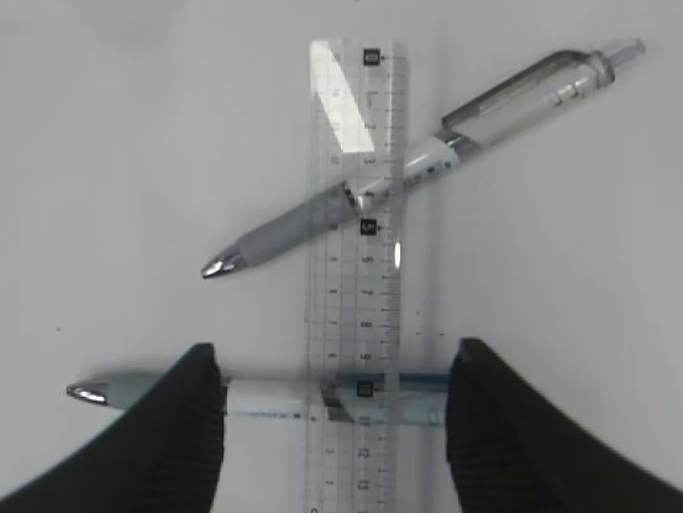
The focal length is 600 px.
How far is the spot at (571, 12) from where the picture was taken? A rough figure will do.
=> Measured from the camera, the spot at (571, 12) is 18 cm away.
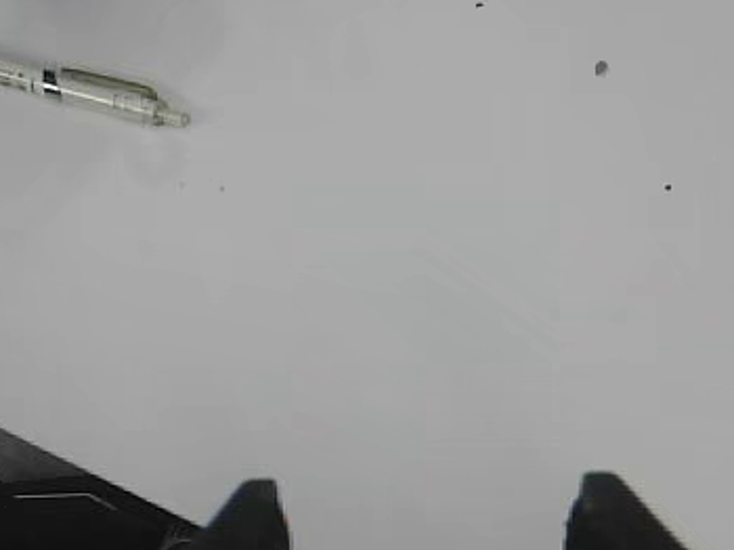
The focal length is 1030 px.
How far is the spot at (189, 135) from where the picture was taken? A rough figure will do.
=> Measured from the camera, the spot at (189, 135) is 44 cm away.
